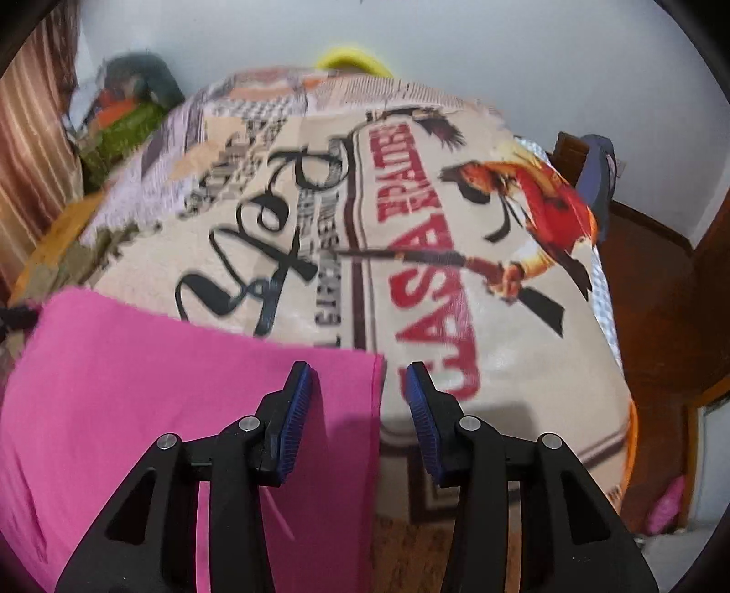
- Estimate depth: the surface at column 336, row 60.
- approx. 80.2 centimetres
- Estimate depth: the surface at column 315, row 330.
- approx. 13.6 centimetres
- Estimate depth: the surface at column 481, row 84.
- approx. 76.0 centimetres
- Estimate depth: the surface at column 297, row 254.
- approx. 16.3 centimetres
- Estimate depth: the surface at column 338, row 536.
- approx. 8.1 centimetres
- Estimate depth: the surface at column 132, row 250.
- approx. 16.2 centimetres
